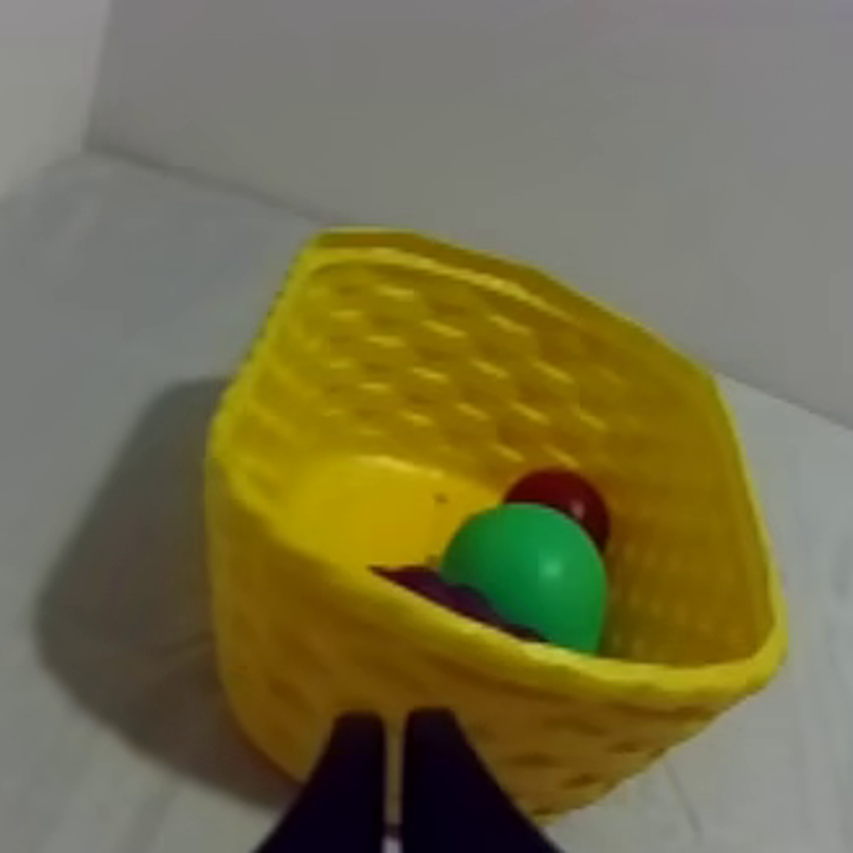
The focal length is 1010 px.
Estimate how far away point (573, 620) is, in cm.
34.4
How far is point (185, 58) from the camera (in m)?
0.647
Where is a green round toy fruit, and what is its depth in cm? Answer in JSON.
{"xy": [524, 576], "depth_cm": 34.5}
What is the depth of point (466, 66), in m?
0.598
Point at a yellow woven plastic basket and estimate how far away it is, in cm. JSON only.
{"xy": [334, 625], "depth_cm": 25.5}
